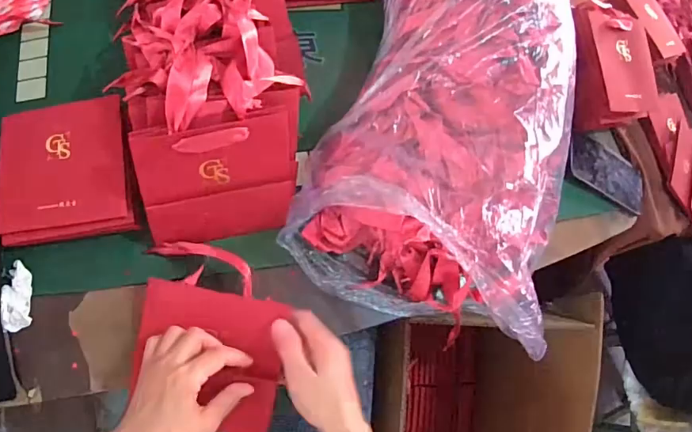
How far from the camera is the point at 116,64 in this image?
20.03 inches

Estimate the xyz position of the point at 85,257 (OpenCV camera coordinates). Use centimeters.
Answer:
(-25.4, 4.2, 43.2)

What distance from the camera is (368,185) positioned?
0.426 metres

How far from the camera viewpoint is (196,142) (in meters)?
0.394

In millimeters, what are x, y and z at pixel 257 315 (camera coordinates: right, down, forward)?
(-82, 94, 450)

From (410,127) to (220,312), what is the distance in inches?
10.25

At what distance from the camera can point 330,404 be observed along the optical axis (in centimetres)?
38.6

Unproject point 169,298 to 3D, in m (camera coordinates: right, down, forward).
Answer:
(-0.163, 0.078, 0.433)

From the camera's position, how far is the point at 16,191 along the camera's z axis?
0.404 metres

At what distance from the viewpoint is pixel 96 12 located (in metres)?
0.517

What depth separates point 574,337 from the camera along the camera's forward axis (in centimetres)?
70.8

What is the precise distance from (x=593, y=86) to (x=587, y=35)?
0.070 meters

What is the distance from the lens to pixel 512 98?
19.91 inches

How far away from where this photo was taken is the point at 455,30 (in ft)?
1.672
